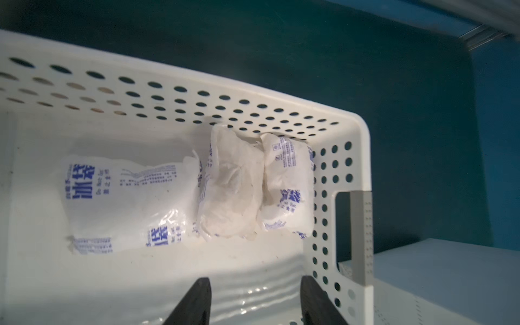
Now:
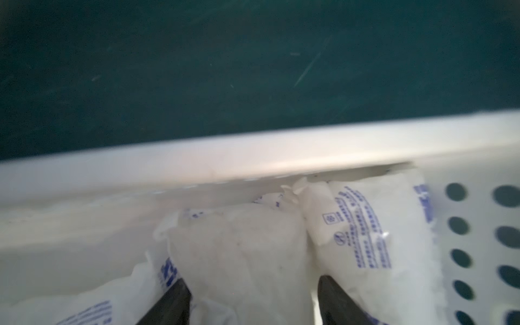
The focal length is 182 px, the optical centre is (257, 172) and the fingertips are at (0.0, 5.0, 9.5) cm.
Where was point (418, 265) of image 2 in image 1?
[307, 168]
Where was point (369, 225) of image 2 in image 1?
[290, 149]
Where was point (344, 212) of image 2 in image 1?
[281, 143]
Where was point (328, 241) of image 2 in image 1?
[272, 161]
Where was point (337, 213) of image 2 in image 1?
[278, 144]
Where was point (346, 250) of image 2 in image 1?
[279, 161]
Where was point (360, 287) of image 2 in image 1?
[284, 175]
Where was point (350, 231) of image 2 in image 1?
[282, 153]
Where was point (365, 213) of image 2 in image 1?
[289, 144]
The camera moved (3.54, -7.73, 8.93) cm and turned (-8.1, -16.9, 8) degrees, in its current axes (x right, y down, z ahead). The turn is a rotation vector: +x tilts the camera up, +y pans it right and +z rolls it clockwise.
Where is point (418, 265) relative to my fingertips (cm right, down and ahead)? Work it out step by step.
Same point in image 1: (307, 168)
Lens distortion: small
With the camera's turn undone = (307, 168) rotated by (8.1, 16.9, -8) degrees = (370, 127)
Disparity in y = 127 - 265 = -138 px
Pixels from centre = 127 - 172 = -45 px
Depth = (focal length × move down - pixels from centre × move ahead) / disparity = (182 × (-7.73) - (-45) × 8.93) / (-138) = (-1406.86 - (-401.85)) / (-138) = -1005.01 / (-138) = 7.3 cm
Right of the camera ≈ 6.5 cm
Down from the camera ≈ 3.5 cm
Offset = (right, down, depth) - fingertips = (6.5, 3.5, 7.3) - (0.0, 5.0, 9.5) = (6.5, -1.5, -2.2) cm
Between the fingers? no
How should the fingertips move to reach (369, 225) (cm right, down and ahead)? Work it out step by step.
Same point in image 1: (290, 149)
Lens distortion: small
With the camera's turn undone = (290, 149) rotated by (8.1, 16.9, -8) degrees = (346, 109)
Disparity in y = 109 - 225 = -116 px
Pixels from centre = 109 - 172 = -63 px
Depth = (focal length × move down - pixels from centre × move ahead) / disparity = (182 × (-7.73) - (-63) × 8.93) / (-116) = (-1406.86 - (-562.59)) / (-116) = -844.27 / (-116) = 7.3 cm
Right of the camera = (x - centre x) × depth / focal length = (369 - 257) × 7.3 / 182 = 4.5 cm
Down from the camera = (y - centre y) × depth / focal length = (225 - 172) × 7.3 / 182 = 2.1 cm
Offset = (right, down, depth) - fingertips = (4.5, 2.1, 7.3) - (0.0, 5.0, 9.5) = (4.5, -2.9, -2.2) cm
Between the fingers? no
